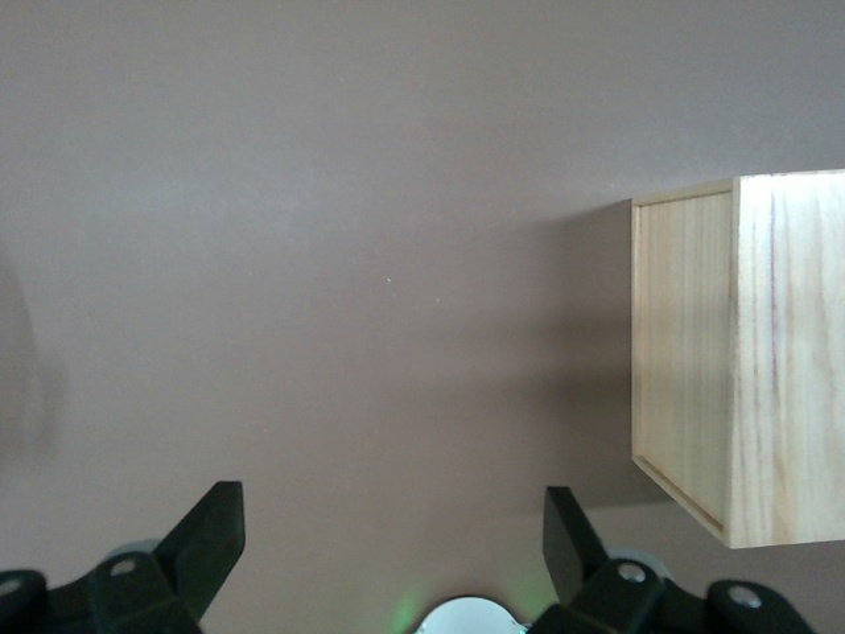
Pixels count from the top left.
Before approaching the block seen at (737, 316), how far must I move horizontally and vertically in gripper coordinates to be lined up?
Right: 283mm; up: 43mm
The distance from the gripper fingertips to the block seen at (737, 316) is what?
Approx. 406mm
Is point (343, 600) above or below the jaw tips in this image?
Below
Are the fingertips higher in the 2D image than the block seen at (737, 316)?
No
